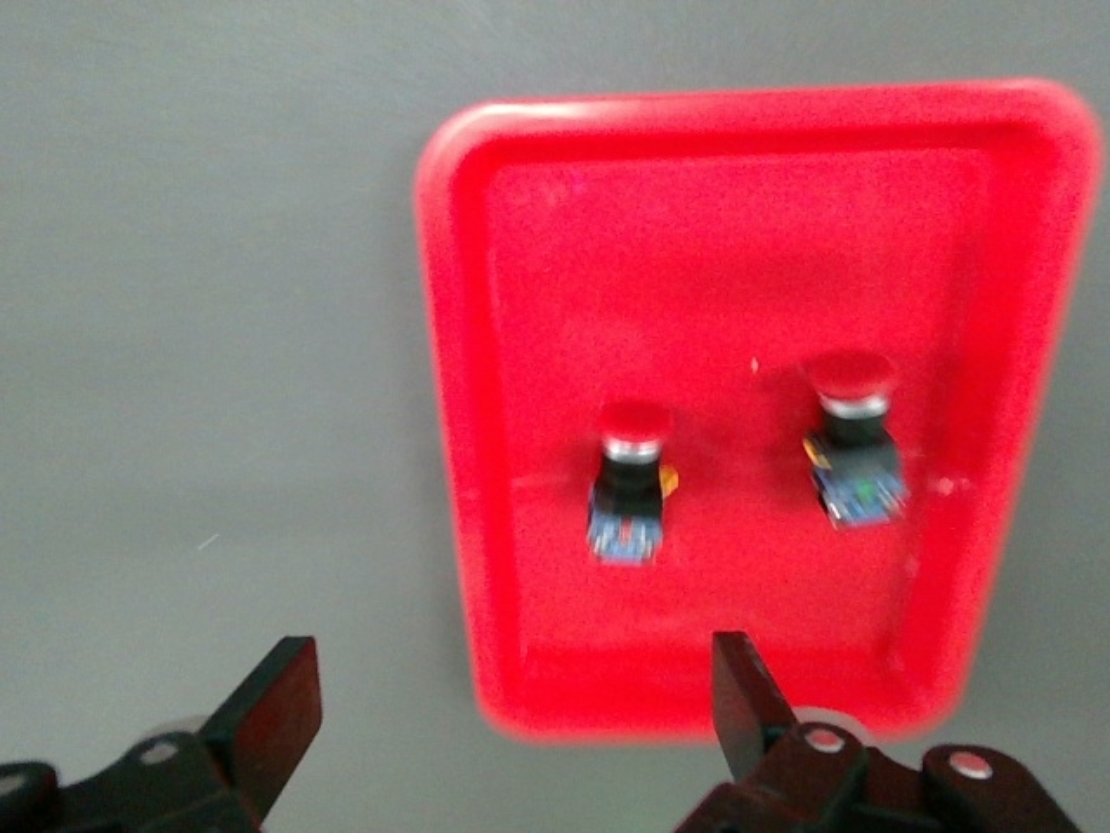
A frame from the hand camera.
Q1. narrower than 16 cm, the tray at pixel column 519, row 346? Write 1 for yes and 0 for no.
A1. 0

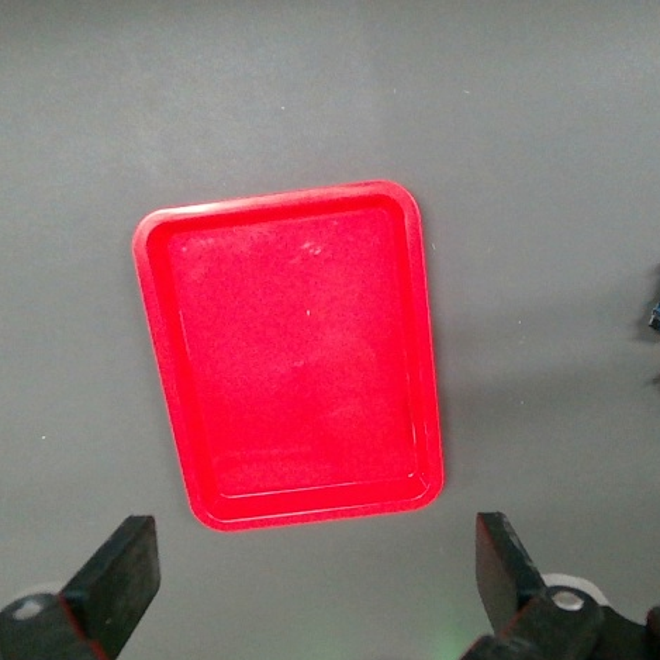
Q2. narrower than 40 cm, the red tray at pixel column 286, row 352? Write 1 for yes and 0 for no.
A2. 1

